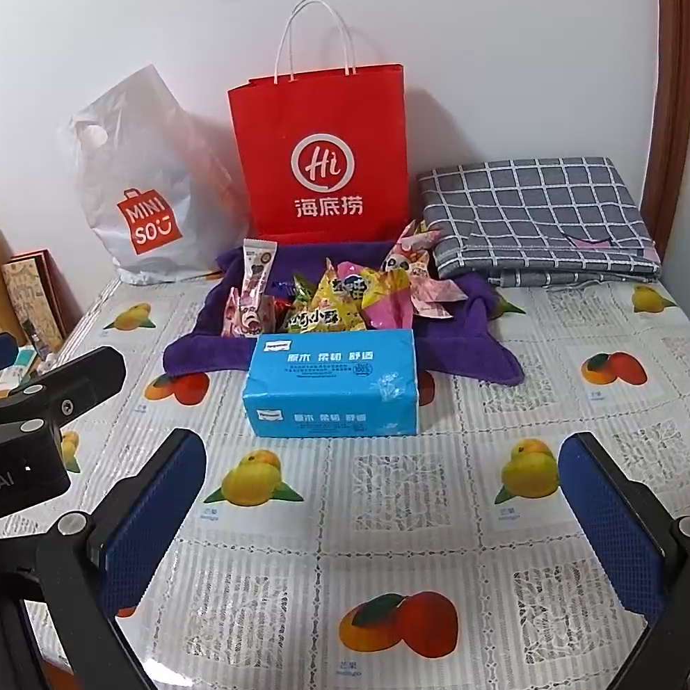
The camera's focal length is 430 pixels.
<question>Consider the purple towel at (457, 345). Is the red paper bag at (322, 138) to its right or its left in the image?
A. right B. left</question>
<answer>B. left</answer>
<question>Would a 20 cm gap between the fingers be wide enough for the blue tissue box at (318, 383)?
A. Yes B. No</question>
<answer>A. Yes</answer>
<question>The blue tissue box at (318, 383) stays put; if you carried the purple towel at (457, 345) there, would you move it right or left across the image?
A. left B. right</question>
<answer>A. left</answer>
